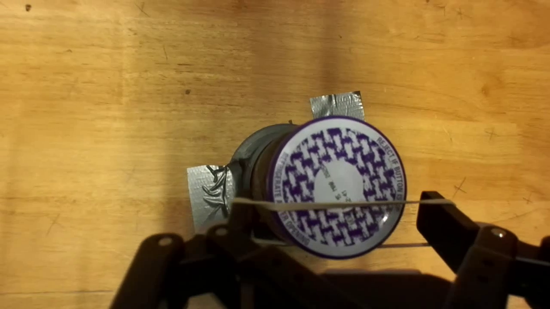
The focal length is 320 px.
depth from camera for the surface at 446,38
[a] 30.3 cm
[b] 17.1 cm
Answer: a
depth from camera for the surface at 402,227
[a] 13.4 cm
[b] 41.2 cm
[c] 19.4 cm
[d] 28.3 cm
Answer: d
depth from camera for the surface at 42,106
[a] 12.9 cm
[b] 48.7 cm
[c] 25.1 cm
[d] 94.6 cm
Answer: c
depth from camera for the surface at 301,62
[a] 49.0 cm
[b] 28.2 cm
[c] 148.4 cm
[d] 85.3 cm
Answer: b
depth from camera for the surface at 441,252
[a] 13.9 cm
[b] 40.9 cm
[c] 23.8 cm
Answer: a
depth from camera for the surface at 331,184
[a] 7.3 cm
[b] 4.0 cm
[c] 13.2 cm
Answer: c
